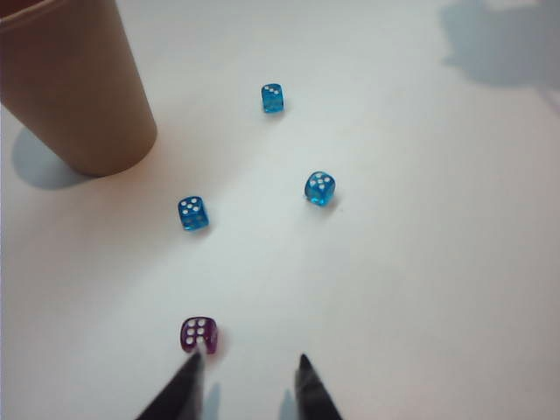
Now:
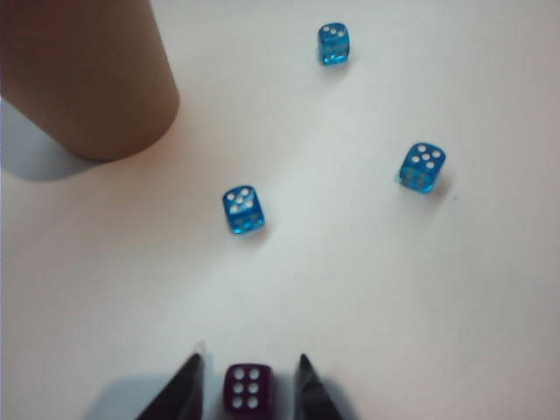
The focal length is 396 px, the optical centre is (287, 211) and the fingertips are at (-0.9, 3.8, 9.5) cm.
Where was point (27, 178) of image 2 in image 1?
[37, 186]
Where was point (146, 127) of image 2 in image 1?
[128, 151]
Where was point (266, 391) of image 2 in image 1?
[209, 333]
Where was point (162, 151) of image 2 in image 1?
[141, 171]
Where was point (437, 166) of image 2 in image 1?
[325, 188]
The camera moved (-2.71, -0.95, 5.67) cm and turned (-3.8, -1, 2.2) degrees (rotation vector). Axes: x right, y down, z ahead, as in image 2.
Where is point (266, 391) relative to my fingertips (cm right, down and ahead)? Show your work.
Match in image 1: (209, 333)
Lens distortion: small
With the camera's turn undone = (209, 333) rotated by (3.8, 1, -2.2) degrees = (222, 307)
Disparity in y = 307 - 391 = -84 px
Pixels from centre = 307 - 211 = 96 px
Depth = (focal length * move down - pixels from centre * move ahead) / disparity = (396 * (-0.95) - 96 * 5.67) / (-84) = (-376.2 - 544.32) / (-84) = -920.52 / (-84) = 11.0 cm
Right of the camera = (x - centre x) * depth / focal length = (266 - 287) * 11.0 / 396 = -0.6 cm
Down from the camera = (y - centre y) * depth / focal length = (391 - 211) * 11.0 / 396 = 5.0 cm
From the fingertips = (right, down, depth) - fingertips = (-0.6, 5.0, 11.0) - (-0.9, 3.8, 9.5) = (0.3, 1.2, 1.5) cm
Between the fingers? maybe
